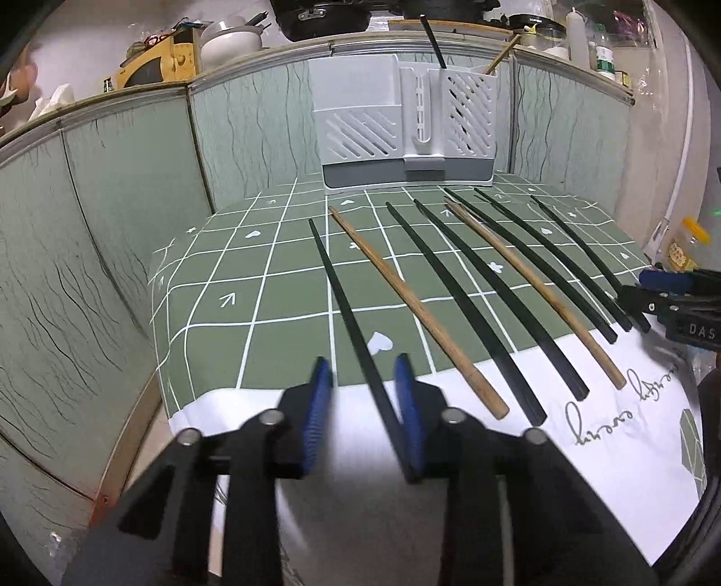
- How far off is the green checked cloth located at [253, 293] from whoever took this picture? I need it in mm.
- 183 mm
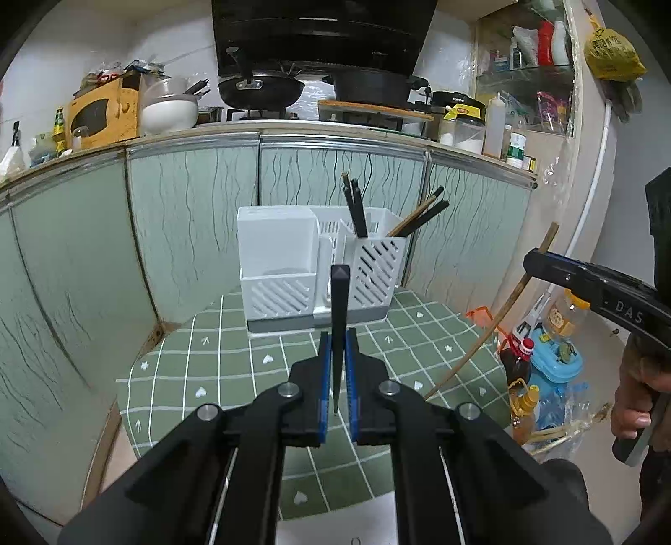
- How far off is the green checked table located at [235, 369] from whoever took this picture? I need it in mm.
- 326 mm
